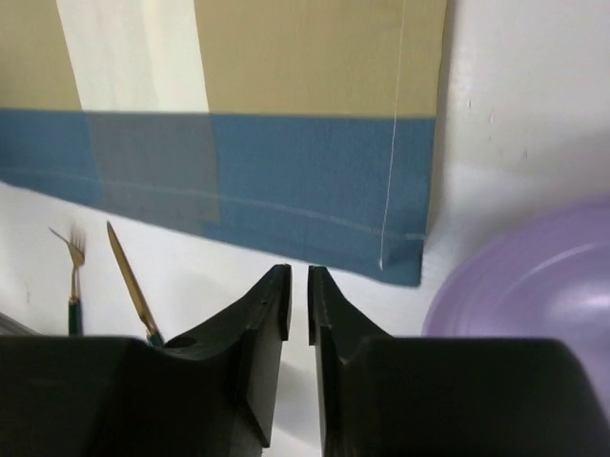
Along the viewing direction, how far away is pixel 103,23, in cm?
25.7 cm
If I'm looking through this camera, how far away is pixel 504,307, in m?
0.190 m
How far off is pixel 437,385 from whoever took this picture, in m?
0.031 m
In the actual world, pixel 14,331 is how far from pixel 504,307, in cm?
67.5 cm
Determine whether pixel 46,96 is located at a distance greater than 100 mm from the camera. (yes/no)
Yes
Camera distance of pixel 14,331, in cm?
56.1 cm
